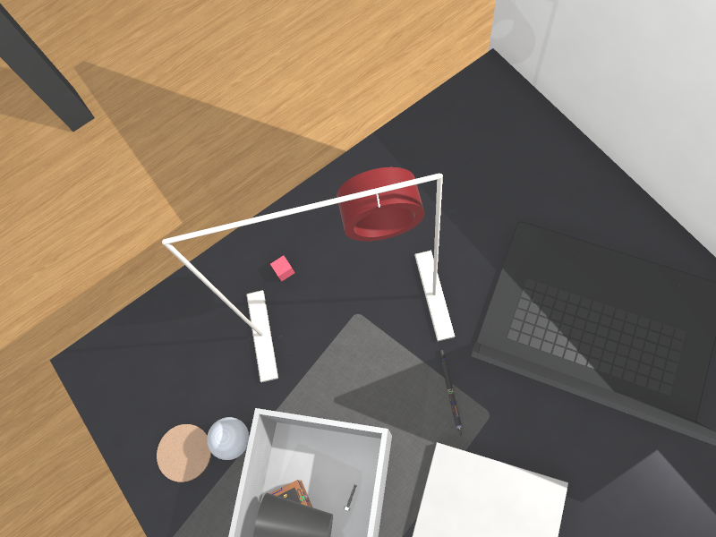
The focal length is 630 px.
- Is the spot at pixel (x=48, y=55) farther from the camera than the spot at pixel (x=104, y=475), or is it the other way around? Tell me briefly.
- My answer is the spot at pixel (x=48, y=55).
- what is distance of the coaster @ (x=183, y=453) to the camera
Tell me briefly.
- Estimated at 1.04 meters.
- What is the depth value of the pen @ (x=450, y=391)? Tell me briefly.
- Approximately 1.02 meters.
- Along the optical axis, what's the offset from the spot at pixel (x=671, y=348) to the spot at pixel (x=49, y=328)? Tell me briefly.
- 0.89 meters behind.
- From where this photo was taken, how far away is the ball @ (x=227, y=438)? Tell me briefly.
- Looks like 0.98 meters.
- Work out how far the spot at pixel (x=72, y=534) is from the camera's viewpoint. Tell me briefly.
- Roughly 1.69 meters from the viewpoint.
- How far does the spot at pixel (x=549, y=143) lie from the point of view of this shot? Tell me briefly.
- 1.16 meters from the camera.
